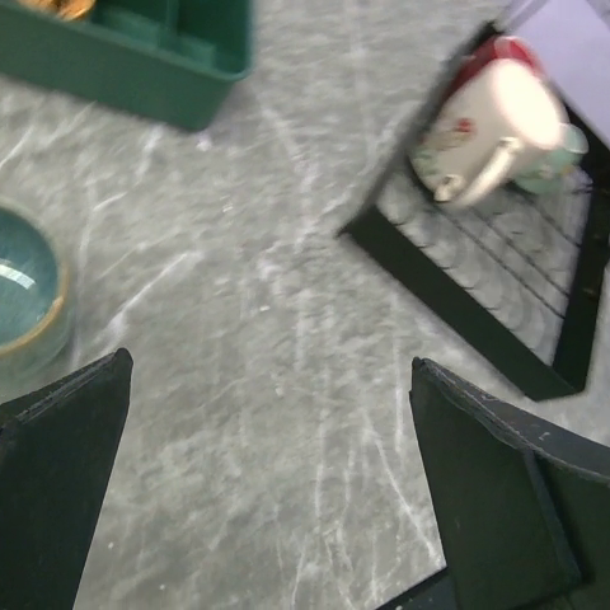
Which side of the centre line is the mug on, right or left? Right.
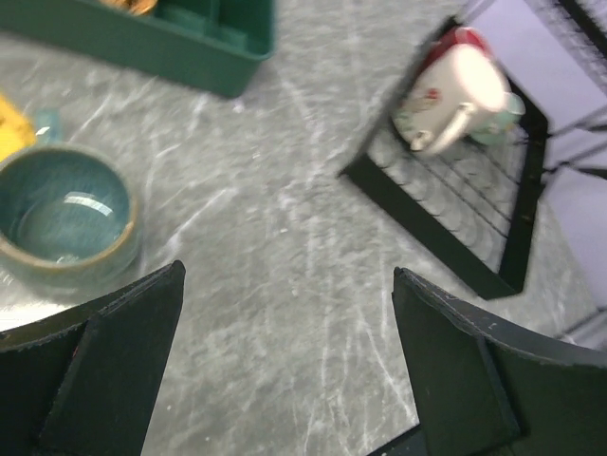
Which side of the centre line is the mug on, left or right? Right.
